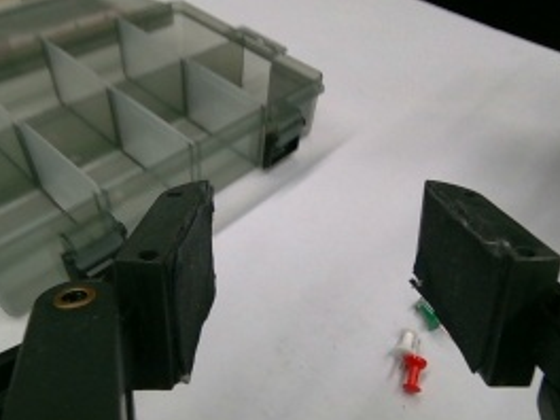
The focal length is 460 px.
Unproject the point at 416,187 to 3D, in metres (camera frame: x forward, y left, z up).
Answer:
(0.269, -0.080, 0.013)

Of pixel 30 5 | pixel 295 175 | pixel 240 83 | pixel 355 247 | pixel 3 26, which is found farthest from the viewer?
pixel 30 5

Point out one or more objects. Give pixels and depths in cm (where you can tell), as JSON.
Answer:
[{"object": "green pin", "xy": [425, 315]}, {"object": "white pin", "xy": [410, 340], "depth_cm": 19.3}]

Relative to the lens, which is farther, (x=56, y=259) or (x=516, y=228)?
(x=56, y=259)

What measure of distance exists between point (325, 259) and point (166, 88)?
0.135 meters

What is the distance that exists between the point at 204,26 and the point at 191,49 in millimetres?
22

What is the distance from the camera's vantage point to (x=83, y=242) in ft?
0.594

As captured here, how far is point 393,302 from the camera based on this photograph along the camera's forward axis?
0.210 meters

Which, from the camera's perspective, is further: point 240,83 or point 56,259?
point 240,83

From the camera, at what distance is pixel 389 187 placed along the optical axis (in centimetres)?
26.6

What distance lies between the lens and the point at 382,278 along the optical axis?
219 millimetres

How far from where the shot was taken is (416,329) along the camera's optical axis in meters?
0.202

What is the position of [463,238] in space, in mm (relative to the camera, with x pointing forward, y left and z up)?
(86, -35, -5)

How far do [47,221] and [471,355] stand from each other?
14.8 centimetres

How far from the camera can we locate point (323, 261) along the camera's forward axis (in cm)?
22.3

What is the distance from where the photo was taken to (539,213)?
264 mm

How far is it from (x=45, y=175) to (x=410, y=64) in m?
0.286

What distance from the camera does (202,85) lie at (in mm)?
264
